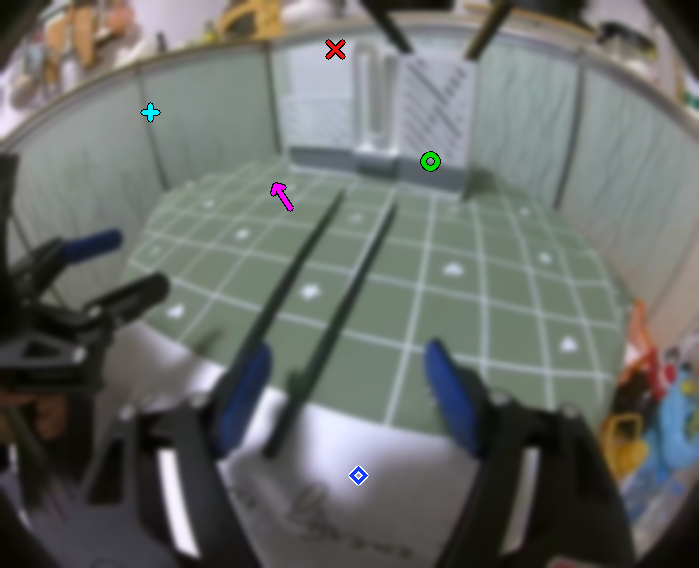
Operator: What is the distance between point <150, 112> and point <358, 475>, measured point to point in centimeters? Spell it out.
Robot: Eighty-two centimetres.
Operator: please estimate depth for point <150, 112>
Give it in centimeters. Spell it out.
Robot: Forty-six centimetres.
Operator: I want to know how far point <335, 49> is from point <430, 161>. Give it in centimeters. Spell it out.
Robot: Eighteen centimetres.
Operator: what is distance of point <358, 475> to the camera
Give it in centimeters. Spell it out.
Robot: Ten centimetres.
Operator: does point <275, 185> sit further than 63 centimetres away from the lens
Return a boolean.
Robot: False
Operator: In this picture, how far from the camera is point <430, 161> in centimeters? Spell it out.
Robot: Twenty-seven centimetres.
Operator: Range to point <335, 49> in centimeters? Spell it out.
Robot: Twenty-three centimetres.
